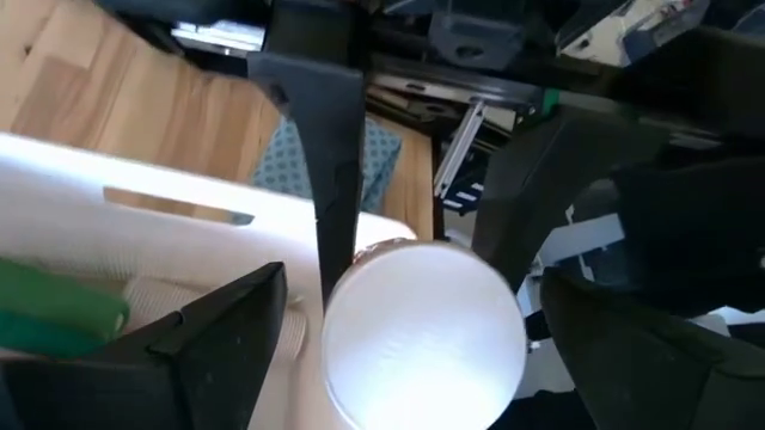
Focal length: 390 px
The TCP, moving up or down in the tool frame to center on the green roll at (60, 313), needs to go 0.10 metres down.
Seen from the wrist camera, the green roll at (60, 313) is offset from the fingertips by 0.25 metres to the left.
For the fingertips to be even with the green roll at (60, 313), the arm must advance 0.14 metres.
